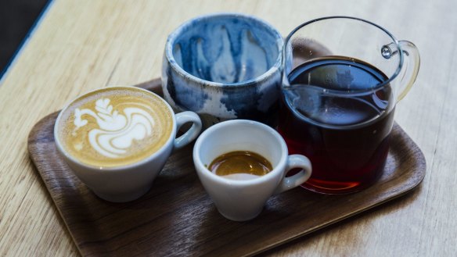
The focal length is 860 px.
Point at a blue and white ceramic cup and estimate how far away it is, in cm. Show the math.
Position in the image: (223, 68)
Opposite edges: (163, 62), (279, 74)
Size in pixels = √((279 - 163)² + (74 - 62)²) = 117 px
Physical size ≈ 9.2 cm
Depth = focal length × physical size / size in pixels = 860 × 9.2 / 117 = 67.6 cm
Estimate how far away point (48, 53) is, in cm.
74.8
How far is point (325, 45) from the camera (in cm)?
71.3
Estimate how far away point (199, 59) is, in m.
0.706
